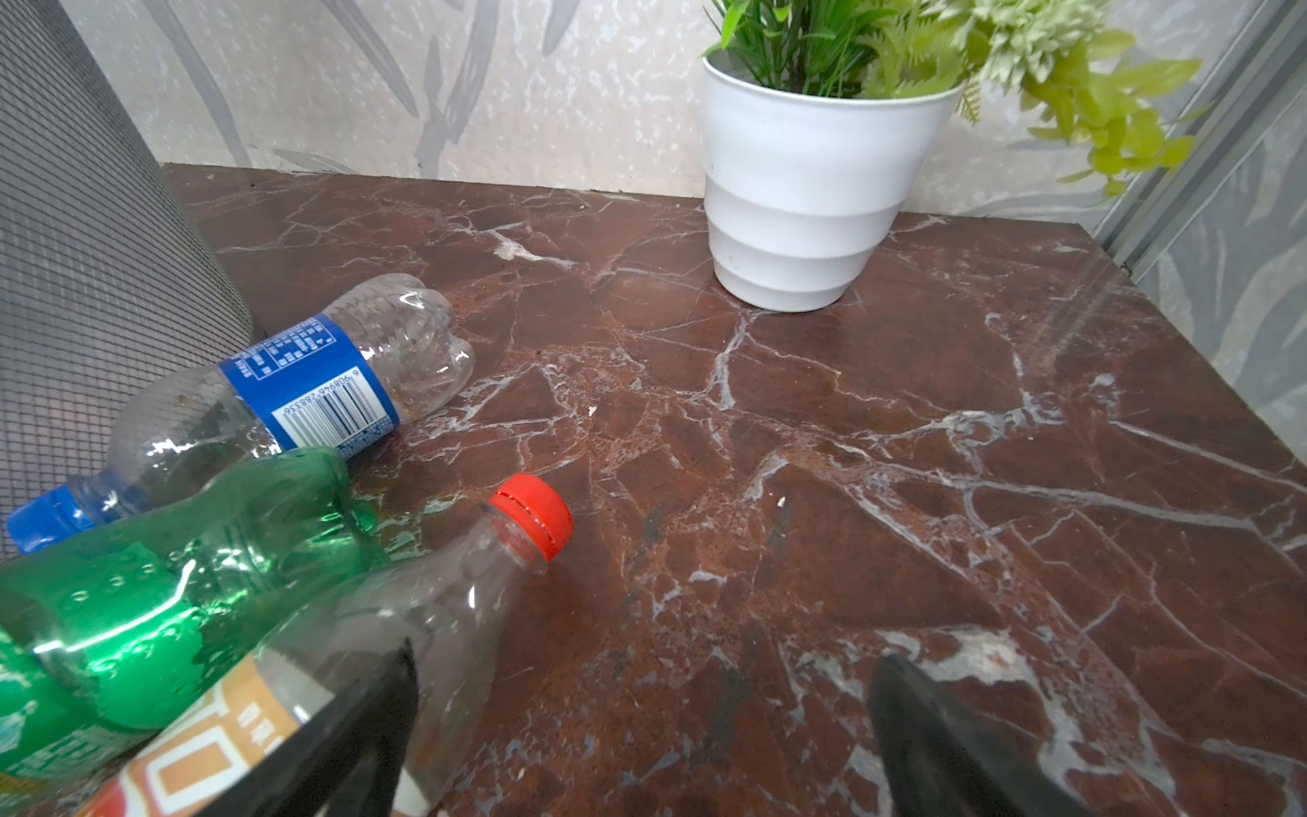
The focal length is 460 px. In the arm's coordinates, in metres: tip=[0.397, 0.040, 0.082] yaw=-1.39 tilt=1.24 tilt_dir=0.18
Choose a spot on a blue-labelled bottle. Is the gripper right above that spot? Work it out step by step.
Blue-labelled bottle: pixel (310, 386)
Spot straight below the gripper: (633, 750)
Gap right in the image ~ -0.126 m
Gap up in the image ~ 0.105 m
Image right, in the arm's axes = (cos(yaw), sin(yaw)) = (cos(-1.39), sin(-1.39)) = (0.180, -0.984)
Image up, in the arm's axes = (-sin(yaw), cos(yaw)) = (0.984, 0.180)
Move = gap right * image right + gap up * image up = -0.126 * (0.180, -0.984) + 0.105 * (0.984, 0.180) = (0.081, 0.143) m
New position = tip + move = (0.397, 0.040) + (0.081, 0.143) = (0.478, 0.183) m
Distance to move = sqrt(0.081**2 + 0.143**2) = 0.164 m
Lined up (within 0.02 m)? 0.164 >= 0.02, so no
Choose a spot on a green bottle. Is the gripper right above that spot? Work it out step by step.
Green bottle: pixel (178, 588)
Spot straight below the gripper: (633, 750)
Gap right in the image ~ -0.132 m
Gap up in the image ~ 0.030 m
Image right, in the arm's axes = (cos(yaw), sin(yaw)) = (cos(-1.39), sin(-1.39)) = (0.180, -0.984)
Image up, in the arm's axes = (-sin(yaw), cos(yaw)) = (0.984, 0.180)
Move = gap right * image right + gap up * image up = -0.132 * (0.180, -0.984) + 0.030 * (0.984, 0.180) = (0.006, 0.135) m
New position = tip + move = (0.397, 0.040) + (0.006, 0.135) = (0.403, 0.175) m
Distance to move = sqrt(0.006**2 + 0.135**2) = 0.135 m
Lined up (within 0.02 m)? 0.135 >= 0.02, so no
